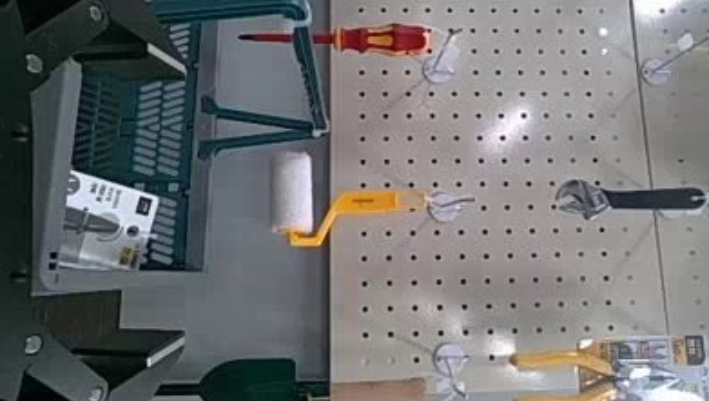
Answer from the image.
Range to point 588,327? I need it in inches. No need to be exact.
18 in.
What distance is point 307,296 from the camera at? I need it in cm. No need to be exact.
48 cm.
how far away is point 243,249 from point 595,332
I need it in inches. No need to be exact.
17 in.
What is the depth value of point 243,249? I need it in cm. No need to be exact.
49 cm.
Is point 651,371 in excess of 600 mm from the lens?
No.
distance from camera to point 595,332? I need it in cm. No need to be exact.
44 cm.
